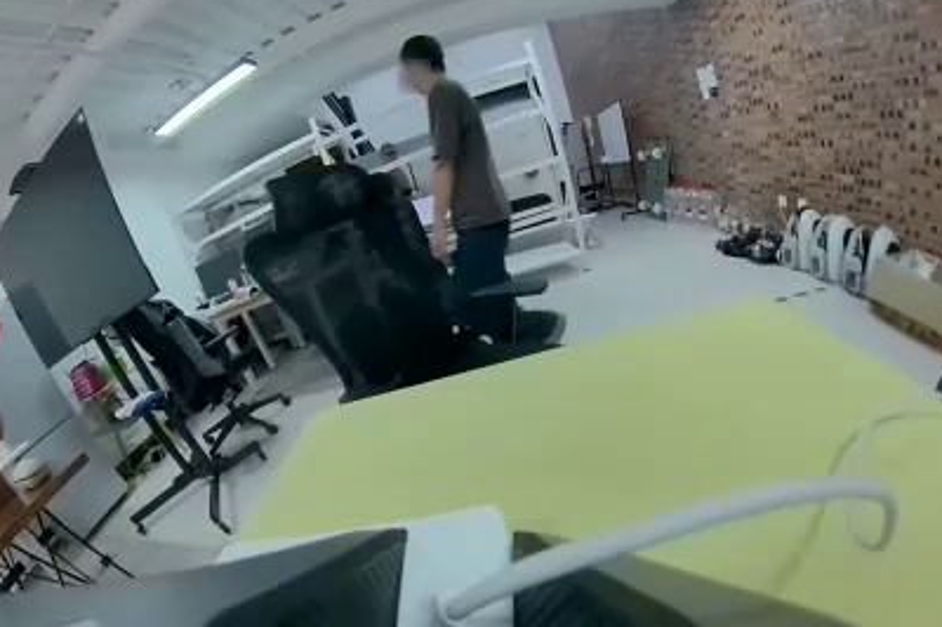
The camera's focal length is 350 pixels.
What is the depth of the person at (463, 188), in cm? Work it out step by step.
Physical size: about 26.0 cm
Edges: (433, 194), (501, 181)
Size in the image = sqrt((501 - 433)^2 + (194 - 181)^2) = 69 px
Depth = focal length * physical size / size in the image = 350 * 26.0 / 69 = 131.9 cm
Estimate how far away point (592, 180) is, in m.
5.74
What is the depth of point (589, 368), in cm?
35.4
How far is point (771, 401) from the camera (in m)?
0.23
